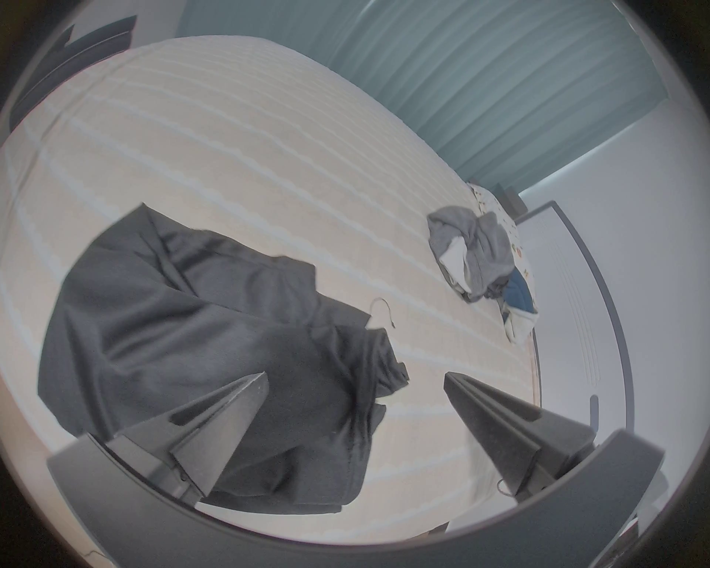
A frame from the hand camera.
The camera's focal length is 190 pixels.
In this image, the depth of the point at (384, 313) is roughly 25 cm.
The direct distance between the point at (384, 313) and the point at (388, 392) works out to 10 cm.
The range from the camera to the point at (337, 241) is 24 cm.
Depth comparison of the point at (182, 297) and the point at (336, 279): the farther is the point at (336, 279).
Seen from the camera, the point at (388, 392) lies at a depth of 19 cm.
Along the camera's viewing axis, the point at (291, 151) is 26 cm out.
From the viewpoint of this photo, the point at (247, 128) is 22 cm away.
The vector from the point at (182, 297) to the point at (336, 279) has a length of 15 cm.
